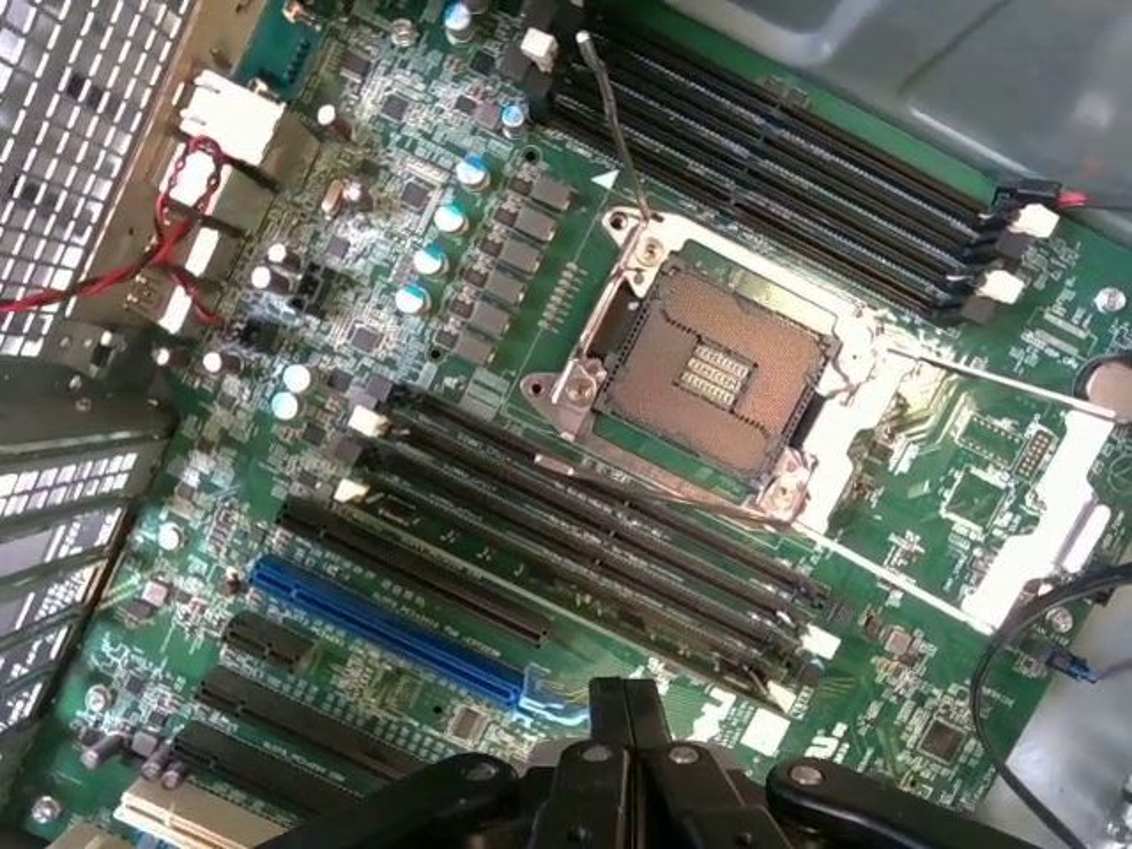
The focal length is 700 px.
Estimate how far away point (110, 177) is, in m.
0.172
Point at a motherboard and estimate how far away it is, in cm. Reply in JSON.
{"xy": [749, 446], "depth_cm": 21.6}
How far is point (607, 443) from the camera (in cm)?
21.6
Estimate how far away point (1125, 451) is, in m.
0.219
